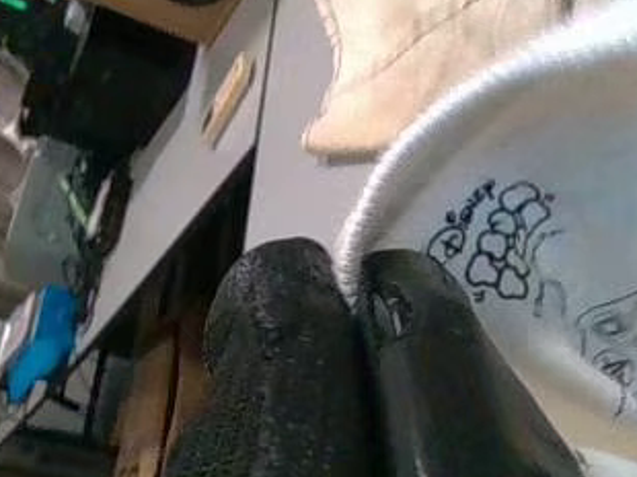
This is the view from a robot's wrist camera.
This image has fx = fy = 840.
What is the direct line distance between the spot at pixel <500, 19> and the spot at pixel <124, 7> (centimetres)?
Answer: About 78.8 centimetres, straight-line.
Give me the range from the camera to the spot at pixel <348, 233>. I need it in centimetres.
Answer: Maybe 9.2 centimetres.
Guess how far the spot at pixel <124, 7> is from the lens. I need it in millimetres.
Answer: 1138 millimetres, roughly.
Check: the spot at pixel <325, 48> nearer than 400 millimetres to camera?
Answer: Nope
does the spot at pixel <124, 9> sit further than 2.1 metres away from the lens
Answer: Nope
